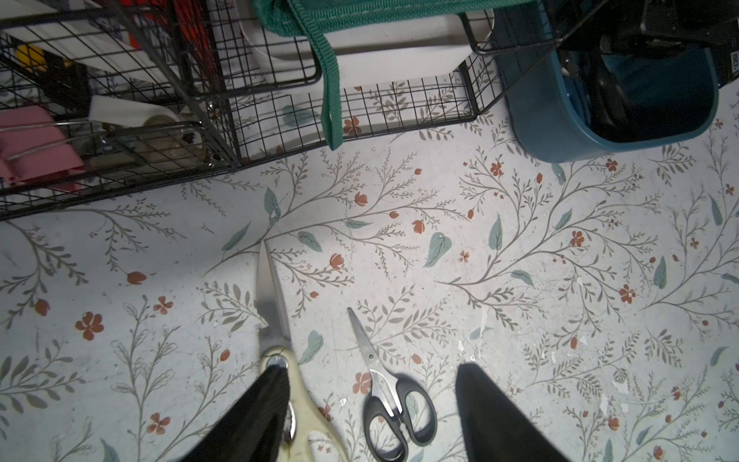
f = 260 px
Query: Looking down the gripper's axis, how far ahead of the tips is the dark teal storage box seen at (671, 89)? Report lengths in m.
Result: 0.216 m
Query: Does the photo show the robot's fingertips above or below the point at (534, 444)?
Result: above
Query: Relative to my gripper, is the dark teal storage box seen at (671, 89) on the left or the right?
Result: right
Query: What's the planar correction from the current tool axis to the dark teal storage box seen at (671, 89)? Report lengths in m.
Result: right: 0.290 m, then up: 0.090 m
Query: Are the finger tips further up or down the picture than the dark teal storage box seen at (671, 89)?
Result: down
